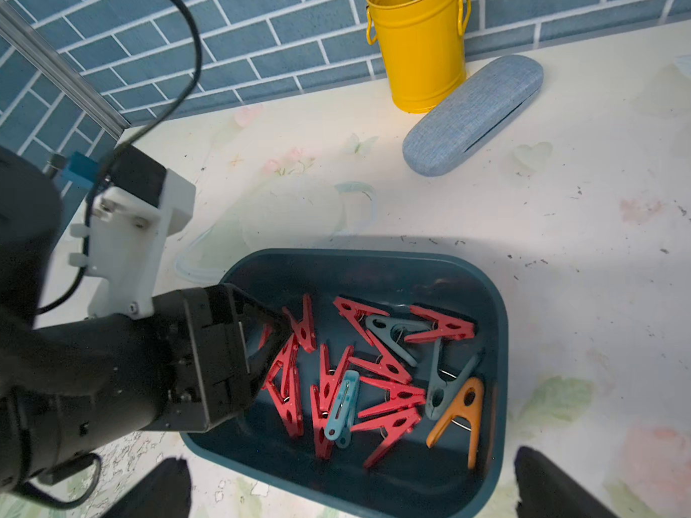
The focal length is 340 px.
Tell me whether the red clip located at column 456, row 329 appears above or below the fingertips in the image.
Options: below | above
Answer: above
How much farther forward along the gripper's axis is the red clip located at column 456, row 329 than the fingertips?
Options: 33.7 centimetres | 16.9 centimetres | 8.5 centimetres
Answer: 16.9 centimetres
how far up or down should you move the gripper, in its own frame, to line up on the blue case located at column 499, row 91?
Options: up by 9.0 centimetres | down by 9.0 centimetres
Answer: up by 9.0 centimetres
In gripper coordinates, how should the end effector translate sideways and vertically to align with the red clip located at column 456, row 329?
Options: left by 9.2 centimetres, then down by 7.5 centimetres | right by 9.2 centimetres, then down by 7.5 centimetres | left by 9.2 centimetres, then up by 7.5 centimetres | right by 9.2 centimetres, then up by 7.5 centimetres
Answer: right by 9.2 centimetres, then down by 7.5 centimetres
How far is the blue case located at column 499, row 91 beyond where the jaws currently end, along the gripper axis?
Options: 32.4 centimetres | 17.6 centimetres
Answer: 32.4 centimetres
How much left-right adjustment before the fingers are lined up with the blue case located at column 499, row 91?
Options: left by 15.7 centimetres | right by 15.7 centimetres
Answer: right by 15.7 centimetres
